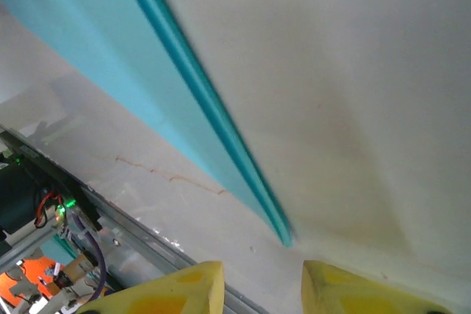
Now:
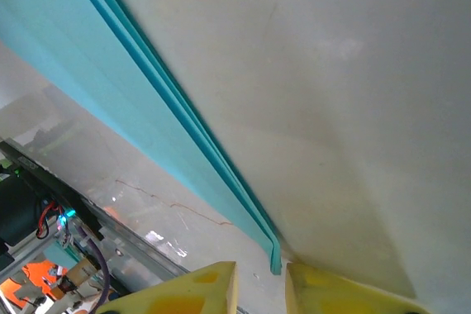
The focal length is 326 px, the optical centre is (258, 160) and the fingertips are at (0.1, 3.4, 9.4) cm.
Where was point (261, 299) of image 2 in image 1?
[258, 277]
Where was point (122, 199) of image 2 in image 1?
[121, 180]
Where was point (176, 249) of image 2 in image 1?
[175, 233]
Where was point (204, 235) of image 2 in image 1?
[204, 210]
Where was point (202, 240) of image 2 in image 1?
[202, 217]
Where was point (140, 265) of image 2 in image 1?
[137, 255]
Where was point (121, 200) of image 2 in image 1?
[120, 181]
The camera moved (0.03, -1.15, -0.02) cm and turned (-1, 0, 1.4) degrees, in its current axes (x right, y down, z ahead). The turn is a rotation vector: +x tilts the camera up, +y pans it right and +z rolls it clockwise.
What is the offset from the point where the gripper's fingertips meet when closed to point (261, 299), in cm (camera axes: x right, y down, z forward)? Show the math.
In image 1: (258, 277)
Lens distortion: small
Corrected for the turn = (258, 277) rotated by (1, 0, -1.4) degrees = (261, 271)
Shift in y = 271 - 299 = -28 px
Pixels from centre = 271 - 160 = 111 px
Depth = (focal length * move down - pixels from centre * move ahead) / shift = (326 * (-1.15) - 111 * (-0.02)) / (-28) = (-374.9 - (-2.22)) / (-28) = -372.68 / (-28) = 13.3 cm
Right of the camera = (x - centre x) * depth / focal length = (261 - 258) * 13.3 / 326 = 0.1 cm
Down from the camera = (y - centre y) * depth / focal length = (299 - 160) * 13.3 / 326 = 5.7 cm
From the fingertips = (right, down, depth) - fingertips = (0.1, 5.7, 13.3) - (0.1, 3.4, 9.4) = (0.0, 2.3, 3.9) cm
Would closing now pinch that exact spot? no
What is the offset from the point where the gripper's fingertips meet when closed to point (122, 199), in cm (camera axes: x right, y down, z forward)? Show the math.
In image 1: (121, 180)
Lens distortion: small
Corrected for the turn = (121, 180) rotated by (1, 0, -1.4) degrees = (122, 178)
Shift in y = 178 - 199 = -21 px
Pixels from centre = 178 - 160 = 18 px
Depth = (focal length * move down - pixels from centre * move ahead) / shift = (326 * (-1.15) - 18 * (-0.02)) / (-21) = (-374.9 - (-0.36)) / (-21) = -374.54 / (-21) = 17.8 cm
Right of the camera = (x - centre x) * depth / focal length = (122 - 258) * 17.8 / 326 = -7.4 cm
Down from the camera = (y - centre y) * depth / focal length = (199 - 160) * 17.8 / 326 = 2.1 cm
From the fingertips = (right, down, depth) - fingertips = (-7.4, 2.1, 17.8) - (0.1, 3.4, 9.4) = (-7.5, -1.3, 8.4) cm
Would closing now pinch that exact spot? no
